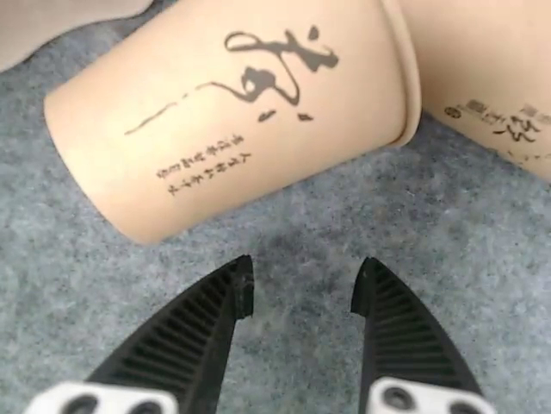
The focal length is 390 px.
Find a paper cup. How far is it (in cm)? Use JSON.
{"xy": [228, 101], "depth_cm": 9.3}
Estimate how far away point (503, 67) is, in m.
0.098
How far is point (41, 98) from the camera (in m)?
0.155
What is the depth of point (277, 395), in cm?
13.8
